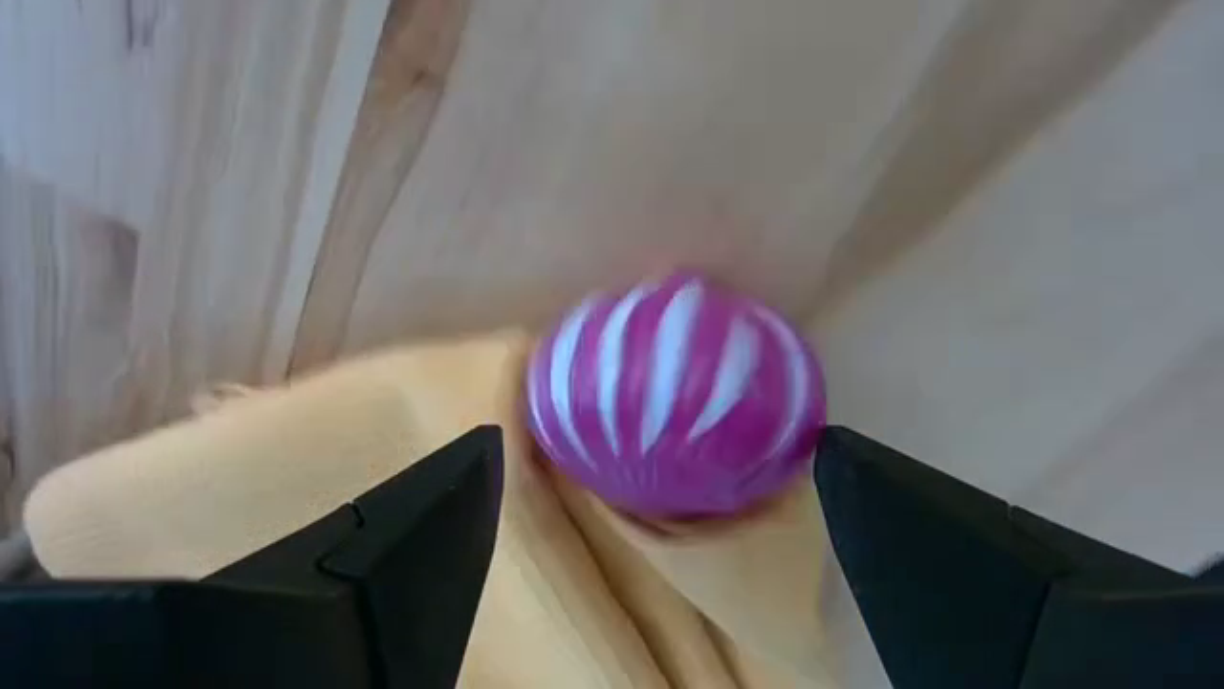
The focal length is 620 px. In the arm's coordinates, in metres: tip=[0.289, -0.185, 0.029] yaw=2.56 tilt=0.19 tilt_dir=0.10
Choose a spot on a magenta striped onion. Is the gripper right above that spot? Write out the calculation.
Magenta striped onion: pixel (677, 383)
Going straight down, the gripper lands at: (673, 460)
Gap right in the image: about 0.001 m
Gap up in the image: about 0.014 m
Image right, in the arm's axes = (cos(yaw), sin(yaw)) = (cos(2.56), sin(2.56)) = (-0.836, 0.549)
Image up, in the arm's axes = (-sin(yaw), cos(yaw)) = (-0.549, -0.836)
Move = gap right * image right + gap up * image up = 0.001 * (-0.836, 0.549) + 0.014 * (-0.549, -0.836) = (-0.009, -0.011) m
Goal = tip + move = (0.289, -0.185) + (-0.009, -0.011) = (0.280, -0.196) m
Distance to move = sqrt((-0.009)^2 + (-0.011)^2) = 0.014 m
Lined up (within 0.02 m)? 0.014 < 0.02, so yes
